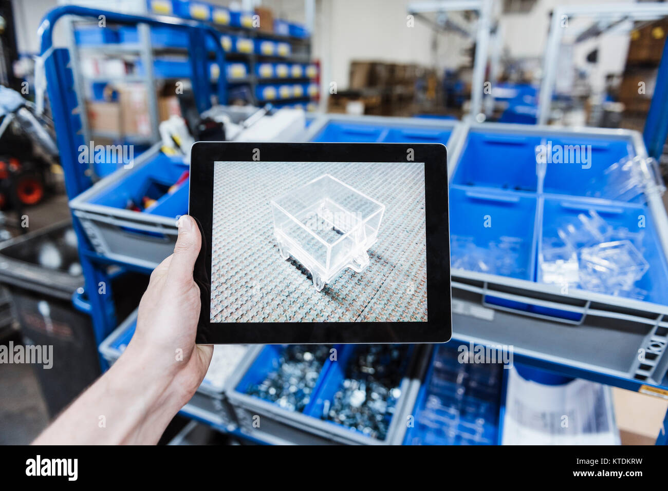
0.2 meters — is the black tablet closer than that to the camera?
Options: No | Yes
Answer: No
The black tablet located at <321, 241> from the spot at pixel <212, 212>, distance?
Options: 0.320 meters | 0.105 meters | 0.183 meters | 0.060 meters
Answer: 0.105 meters
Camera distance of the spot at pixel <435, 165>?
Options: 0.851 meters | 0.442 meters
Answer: 0.442 meters
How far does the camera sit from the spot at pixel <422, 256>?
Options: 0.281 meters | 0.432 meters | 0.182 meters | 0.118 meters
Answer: 0.432 meters
